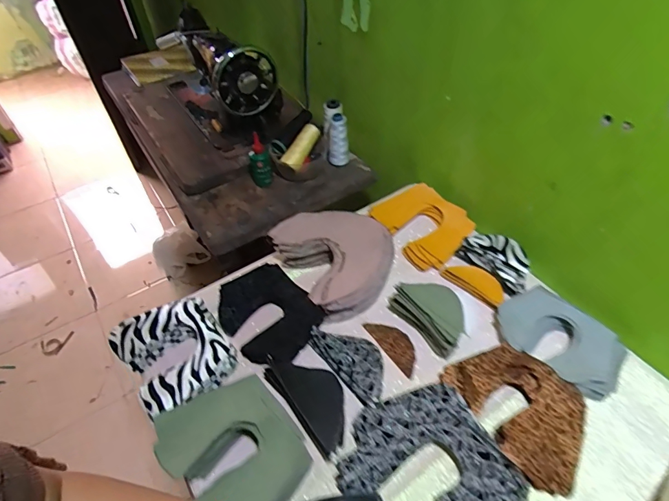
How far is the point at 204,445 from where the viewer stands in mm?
510

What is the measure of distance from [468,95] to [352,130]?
414mm

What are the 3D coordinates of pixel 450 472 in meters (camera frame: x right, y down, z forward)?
(0.143, 0.274, 0.524)

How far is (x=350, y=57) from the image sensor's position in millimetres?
919

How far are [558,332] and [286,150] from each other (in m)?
0.600

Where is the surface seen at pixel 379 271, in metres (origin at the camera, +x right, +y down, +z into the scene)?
(0.071, 0.033, 0.664)

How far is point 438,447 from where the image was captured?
539 millimetres

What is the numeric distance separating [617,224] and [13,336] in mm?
1867

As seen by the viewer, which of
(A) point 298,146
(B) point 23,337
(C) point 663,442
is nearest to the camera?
(C) point 663,442

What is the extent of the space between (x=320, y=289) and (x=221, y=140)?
498mm

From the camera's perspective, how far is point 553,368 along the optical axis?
0.574 m

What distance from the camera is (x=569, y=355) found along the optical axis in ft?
1.911

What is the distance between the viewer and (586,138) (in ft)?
1.739

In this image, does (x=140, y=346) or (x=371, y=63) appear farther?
(x=371, y=63)

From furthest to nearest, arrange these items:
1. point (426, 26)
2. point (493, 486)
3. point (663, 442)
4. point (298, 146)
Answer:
point (298, 146) → point (426, 26) → point (663, 442) → point (493, 486)

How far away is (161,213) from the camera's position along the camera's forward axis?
2.018 metres

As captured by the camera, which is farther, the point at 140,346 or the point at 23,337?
the point at 23,337

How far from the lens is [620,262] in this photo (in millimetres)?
566

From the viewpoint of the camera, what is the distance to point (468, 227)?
2.444ft

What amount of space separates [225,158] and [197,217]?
200 millimetres

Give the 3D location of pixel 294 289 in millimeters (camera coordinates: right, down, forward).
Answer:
(-64, 62, 680)

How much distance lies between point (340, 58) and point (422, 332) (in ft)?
2.081
